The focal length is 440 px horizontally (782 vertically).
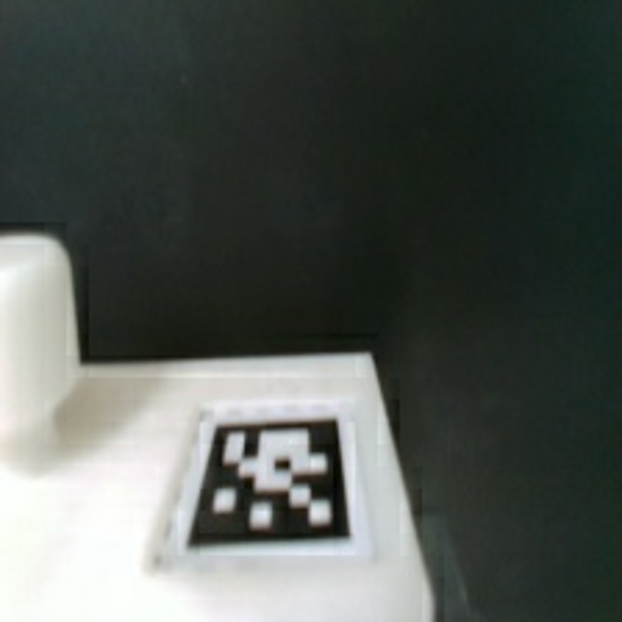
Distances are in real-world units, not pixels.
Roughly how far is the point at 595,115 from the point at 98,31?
0.358ft

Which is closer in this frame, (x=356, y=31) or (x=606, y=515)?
(x=356, y=31)

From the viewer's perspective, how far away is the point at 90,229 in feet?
0.309

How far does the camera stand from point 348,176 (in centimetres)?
9.8

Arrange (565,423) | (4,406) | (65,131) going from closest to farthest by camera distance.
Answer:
(4,406), (65,131), (565,423)

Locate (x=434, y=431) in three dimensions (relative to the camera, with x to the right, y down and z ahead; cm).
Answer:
(2.9, 1.7, 10.9)

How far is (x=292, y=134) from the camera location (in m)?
0.095

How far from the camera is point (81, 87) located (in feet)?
0.296

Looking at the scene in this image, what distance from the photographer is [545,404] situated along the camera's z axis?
4.34 inches

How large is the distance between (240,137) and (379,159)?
31 millimetres

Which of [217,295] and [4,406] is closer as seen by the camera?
[4,406]

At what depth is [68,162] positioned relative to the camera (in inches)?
3.62

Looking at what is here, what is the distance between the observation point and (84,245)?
3.73 inches

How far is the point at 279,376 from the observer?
8.4 cm

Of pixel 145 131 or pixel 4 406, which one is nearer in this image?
pixel 4 406

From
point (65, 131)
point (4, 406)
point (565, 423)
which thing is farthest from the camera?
point (565, 423)

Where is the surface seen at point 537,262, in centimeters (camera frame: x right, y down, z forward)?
(5.3, -0.6, 10.5)

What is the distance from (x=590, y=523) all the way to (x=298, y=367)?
0.086 m

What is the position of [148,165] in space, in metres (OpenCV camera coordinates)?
(-0.035, -0.017, 0.094)

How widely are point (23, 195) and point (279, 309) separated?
55 mm

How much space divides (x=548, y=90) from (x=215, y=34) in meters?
0.074

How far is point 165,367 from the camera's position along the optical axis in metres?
0.087
